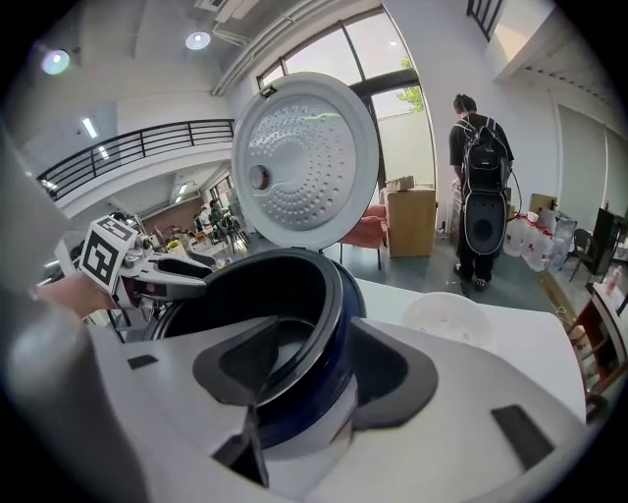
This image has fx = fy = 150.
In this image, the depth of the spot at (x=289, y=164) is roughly 21 cm.
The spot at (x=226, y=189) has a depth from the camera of 551 cm.
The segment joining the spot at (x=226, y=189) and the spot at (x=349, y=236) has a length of 608 cm.
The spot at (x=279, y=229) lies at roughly 27 cm from the camera.
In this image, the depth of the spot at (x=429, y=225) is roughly 142 cm.
